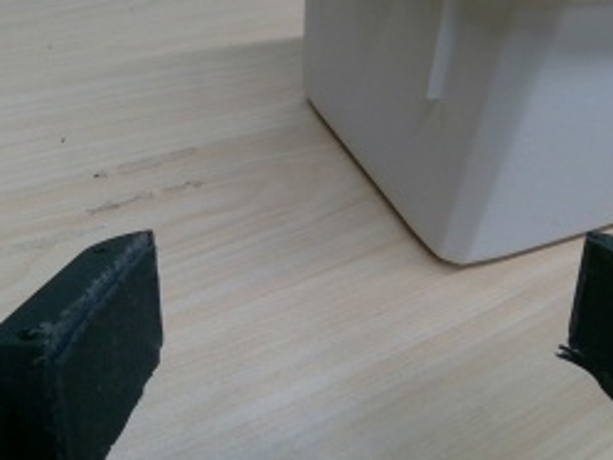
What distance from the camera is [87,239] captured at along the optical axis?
0.228 meters

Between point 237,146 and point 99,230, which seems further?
point 237,146

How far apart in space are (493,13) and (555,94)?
3.4 cm

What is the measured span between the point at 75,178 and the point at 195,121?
72 mm

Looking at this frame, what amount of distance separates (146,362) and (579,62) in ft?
0.491

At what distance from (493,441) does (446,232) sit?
7.8 cm

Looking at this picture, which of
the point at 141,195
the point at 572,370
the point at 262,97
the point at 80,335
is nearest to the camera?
the point at 80,335

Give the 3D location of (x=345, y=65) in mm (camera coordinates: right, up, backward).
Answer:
(19, 78, -252)

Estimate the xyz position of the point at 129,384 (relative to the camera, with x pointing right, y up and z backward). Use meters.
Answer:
(-0.029, -0.025, -0.088)

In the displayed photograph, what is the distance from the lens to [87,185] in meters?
0.252

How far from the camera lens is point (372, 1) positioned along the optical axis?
0.213 m

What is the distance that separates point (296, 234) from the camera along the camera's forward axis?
0.236m

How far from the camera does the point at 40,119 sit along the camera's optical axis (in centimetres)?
28.9

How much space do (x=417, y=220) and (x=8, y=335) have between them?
183mm

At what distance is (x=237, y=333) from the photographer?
7.80 inches

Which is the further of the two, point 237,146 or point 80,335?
point 237,146

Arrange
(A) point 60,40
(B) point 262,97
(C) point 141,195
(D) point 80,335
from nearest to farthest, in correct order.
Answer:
(D) point 80,335, (C) point 141,195, (B) point 262,97, (A) point 60,40

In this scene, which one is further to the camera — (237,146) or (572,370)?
(237,146)

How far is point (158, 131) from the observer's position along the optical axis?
28.7 cm

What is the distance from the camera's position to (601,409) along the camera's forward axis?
0.182 metres

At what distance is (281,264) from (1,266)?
11.2cm

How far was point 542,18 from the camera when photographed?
146mm

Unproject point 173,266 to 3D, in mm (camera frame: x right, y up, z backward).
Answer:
(-54, -15, -220)
